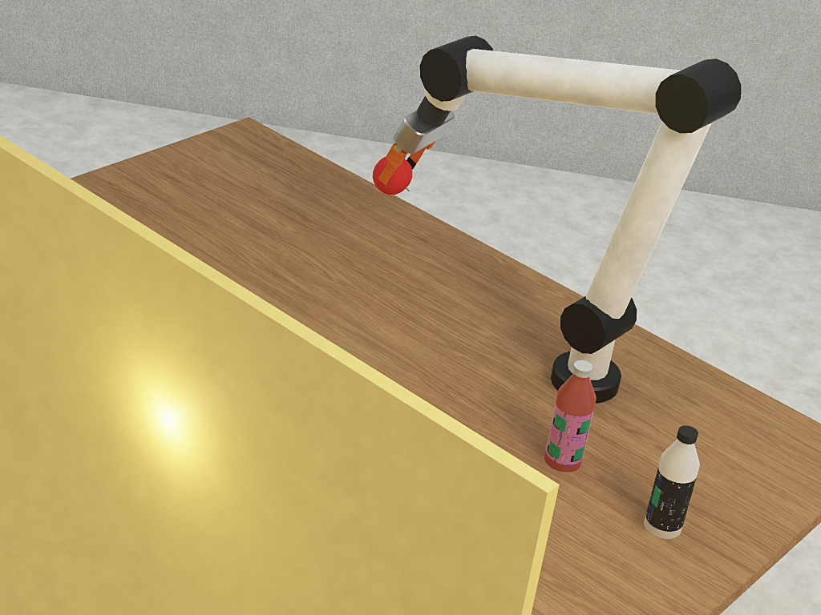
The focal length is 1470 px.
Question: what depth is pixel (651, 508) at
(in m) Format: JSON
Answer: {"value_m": 2.29}

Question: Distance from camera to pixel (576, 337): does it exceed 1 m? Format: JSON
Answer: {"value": true}

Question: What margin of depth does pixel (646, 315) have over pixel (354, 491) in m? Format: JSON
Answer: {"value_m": 2.33}

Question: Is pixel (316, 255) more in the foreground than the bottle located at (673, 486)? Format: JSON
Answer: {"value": false}

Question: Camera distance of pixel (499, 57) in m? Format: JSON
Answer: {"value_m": 2.47}

